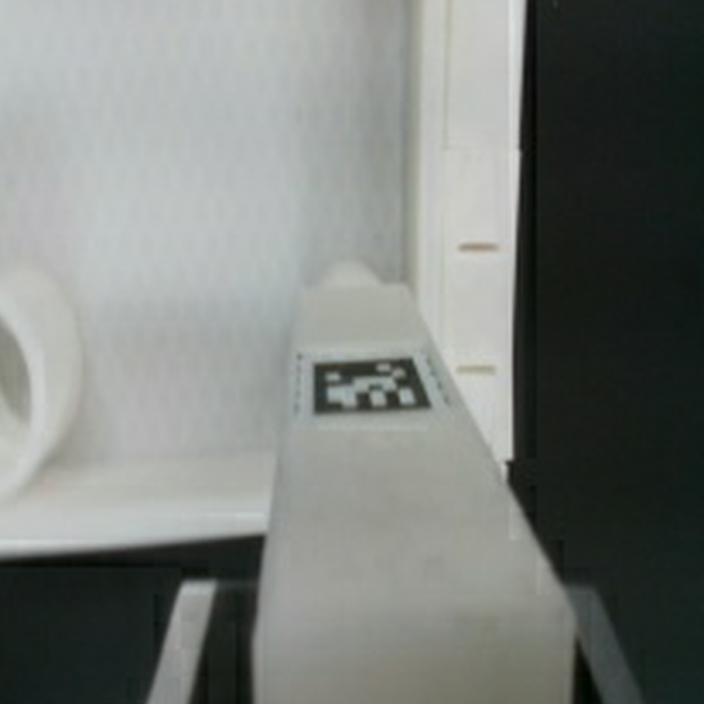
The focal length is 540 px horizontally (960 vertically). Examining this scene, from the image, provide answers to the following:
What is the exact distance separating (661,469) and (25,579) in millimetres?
221

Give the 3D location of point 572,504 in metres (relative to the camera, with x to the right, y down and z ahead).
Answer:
(0.077, 0.030, 0.191)

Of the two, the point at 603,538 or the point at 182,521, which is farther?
the point at 603,538

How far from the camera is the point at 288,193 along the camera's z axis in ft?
0.571

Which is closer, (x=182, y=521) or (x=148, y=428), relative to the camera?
(x=182, y=521)

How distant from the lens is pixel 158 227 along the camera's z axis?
173 millimetres

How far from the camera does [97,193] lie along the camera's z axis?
170mm

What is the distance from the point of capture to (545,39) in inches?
6.85

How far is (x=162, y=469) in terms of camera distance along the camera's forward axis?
17.6cm

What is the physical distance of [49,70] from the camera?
0.165m

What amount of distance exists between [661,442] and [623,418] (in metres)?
0.015

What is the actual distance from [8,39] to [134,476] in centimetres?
8.4

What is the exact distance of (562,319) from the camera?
184 mm

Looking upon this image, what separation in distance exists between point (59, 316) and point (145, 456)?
0.036 metres

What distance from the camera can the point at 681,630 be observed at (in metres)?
0.198

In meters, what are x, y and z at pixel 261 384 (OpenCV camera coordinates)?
(-0.030, 0.006, 0.180)

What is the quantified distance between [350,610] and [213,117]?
13.1 centimetres

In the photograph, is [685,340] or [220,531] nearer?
[220,531]

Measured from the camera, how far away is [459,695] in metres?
0.062

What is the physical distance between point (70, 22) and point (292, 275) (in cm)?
8.0

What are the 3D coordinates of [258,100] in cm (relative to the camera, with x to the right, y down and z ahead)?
(-3.0, -4.5, 17.0)
